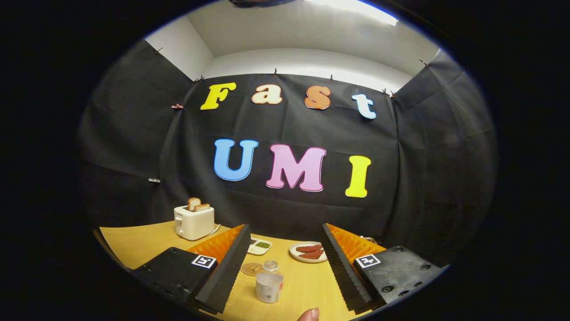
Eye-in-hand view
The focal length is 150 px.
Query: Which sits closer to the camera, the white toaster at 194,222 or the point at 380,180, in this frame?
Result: It's the white toaster at 194,222.
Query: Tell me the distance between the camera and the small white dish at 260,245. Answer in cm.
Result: I'd say 54.4 cm.
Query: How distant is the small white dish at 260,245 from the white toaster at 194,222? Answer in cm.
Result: The distance is about 31.6 cm.
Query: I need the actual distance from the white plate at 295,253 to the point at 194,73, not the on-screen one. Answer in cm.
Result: Roughly 224.7 cm in a straight line.
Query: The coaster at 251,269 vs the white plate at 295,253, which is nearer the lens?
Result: I'd say the coaster.
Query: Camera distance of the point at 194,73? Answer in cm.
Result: 116.3 cm.
